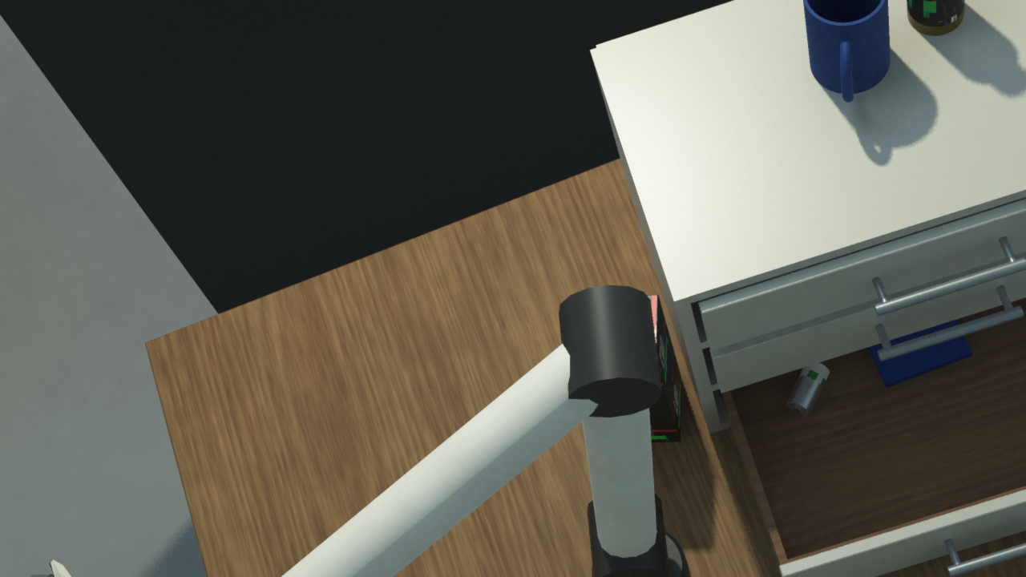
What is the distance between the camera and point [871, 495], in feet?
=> 6.4 ft
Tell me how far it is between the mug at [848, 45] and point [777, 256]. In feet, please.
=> 0.6 ft
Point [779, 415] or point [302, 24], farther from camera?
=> point [302, 24]
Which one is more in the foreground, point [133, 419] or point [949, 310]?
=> point [949, 310]
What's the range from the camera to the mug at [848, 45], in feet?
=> 5.7 ft
